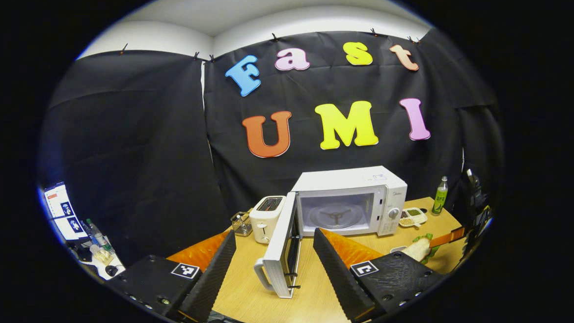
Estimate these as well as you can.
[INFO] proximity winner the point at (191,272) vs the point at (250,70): point at (191,272)
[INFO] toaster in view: Yep
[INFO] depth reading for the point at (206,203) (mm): 847
